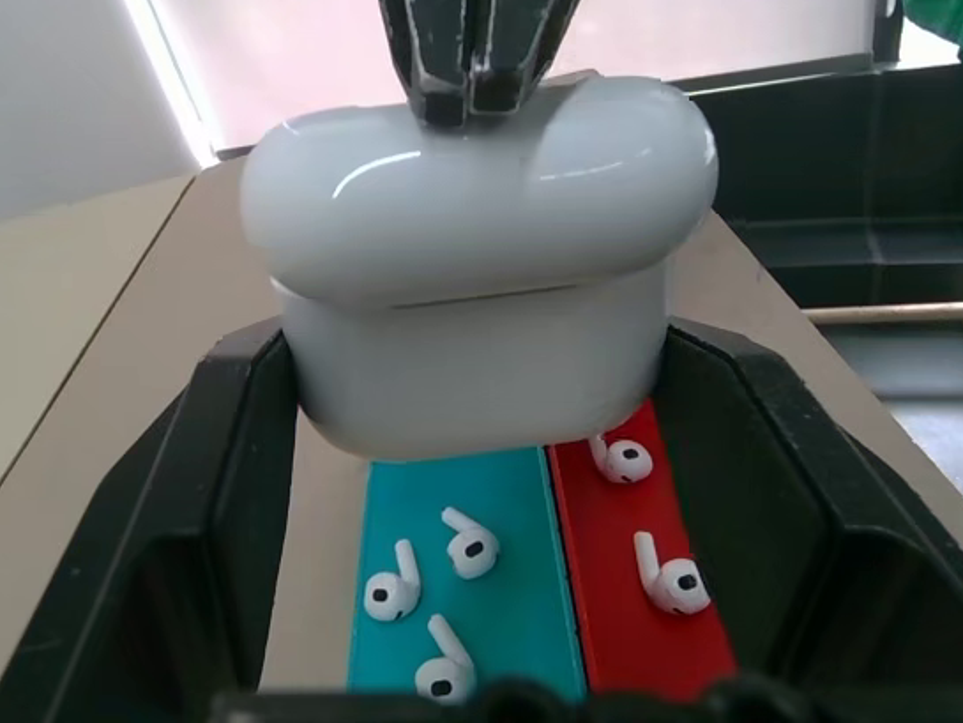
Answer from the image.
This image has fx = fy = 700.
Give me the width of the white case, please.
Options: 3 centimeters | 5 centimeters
5 centimeters
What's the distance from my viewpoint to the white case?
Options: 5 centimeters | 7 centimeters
7 centimeters
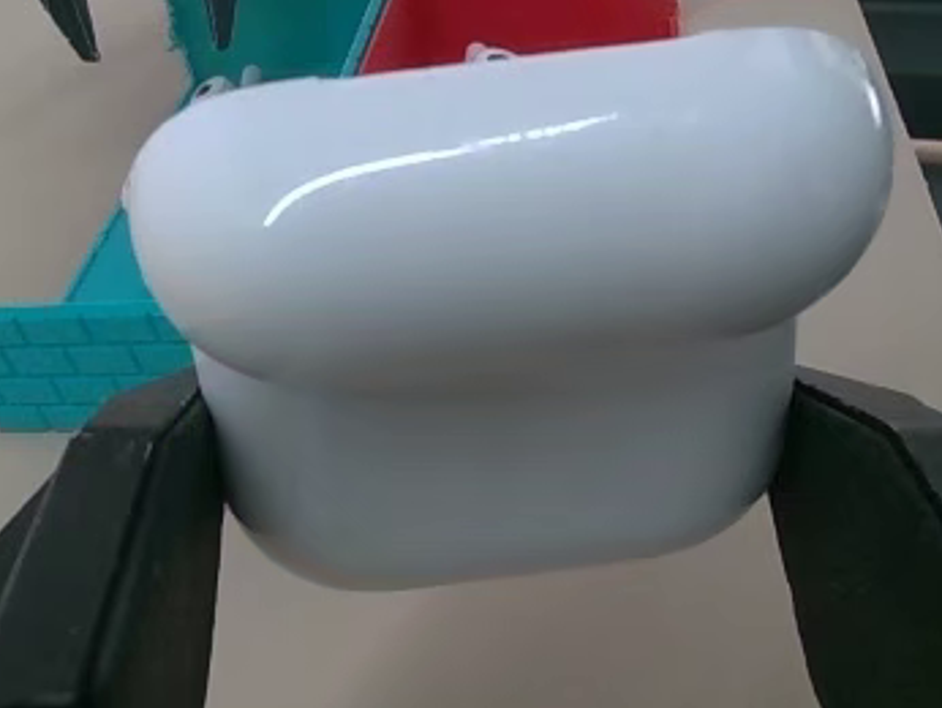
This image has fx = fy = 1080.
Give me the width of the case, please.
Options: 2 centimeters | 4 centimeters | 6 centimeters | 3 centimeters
4 centimeters
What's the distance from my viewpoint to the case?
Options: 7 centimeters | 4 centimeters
7 centimeters
